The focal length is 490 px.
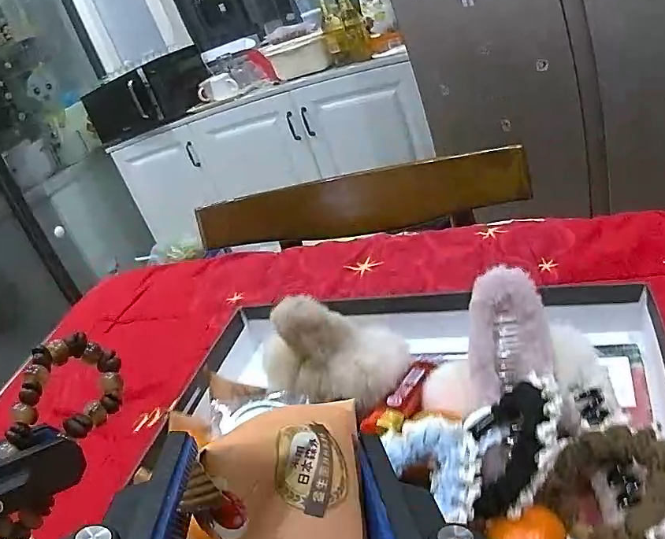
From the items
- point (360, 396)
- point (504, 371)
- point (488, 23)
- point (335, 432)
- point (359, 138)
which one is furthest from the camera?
point (359, 138)

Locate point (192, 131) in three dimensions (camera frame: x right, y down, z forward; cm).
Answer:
(-52.3, -54.3, 176.4)

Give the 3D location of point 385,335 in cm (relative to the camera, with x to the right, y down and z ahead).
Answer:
(3.2, 3.9, 28.4)

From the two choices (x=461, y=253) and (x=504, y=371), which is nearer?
(x=504, y=371)

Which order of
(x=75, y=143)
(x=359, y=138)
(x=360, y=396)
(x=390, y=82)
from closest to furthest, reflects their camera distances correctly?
1. (x=360, y=396)
2. (x=390, y=82)
3. (x=359, y=138)
4. (x=75, y=143)

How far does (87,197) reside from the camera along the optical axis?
1957 mm

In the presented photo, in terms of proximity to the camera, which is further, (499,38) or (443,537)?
(499,38)

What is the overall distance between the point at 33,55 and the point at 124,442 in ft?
6.692

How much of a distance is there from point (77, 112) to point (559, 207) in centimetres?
195.3

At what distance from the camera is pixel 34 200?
1.668 m

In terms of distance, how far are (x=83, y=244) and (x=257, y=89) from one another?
1.003 metres

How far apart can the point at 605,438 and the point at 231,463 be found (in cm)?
17.3

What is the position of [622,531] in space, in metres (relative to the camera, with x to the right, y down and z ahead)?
(0.123, 0.101, 0.151)

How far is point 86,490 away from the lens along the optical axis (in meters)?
0.307

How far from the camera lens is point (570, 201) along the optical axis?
1.133m

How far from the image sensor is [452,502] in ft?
0.577

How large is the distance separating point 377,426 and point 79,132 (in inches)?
85.03

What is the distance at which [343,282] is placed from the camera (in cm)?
45.1

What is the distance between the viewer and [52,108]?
1.770m

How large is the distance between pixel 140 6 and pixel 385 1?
1.142 meters

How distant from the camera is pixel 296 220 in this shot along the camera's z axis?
0.720m

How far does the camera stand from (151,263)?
1.925m

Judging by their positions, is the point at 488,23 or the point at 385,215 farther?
the point at 488,23
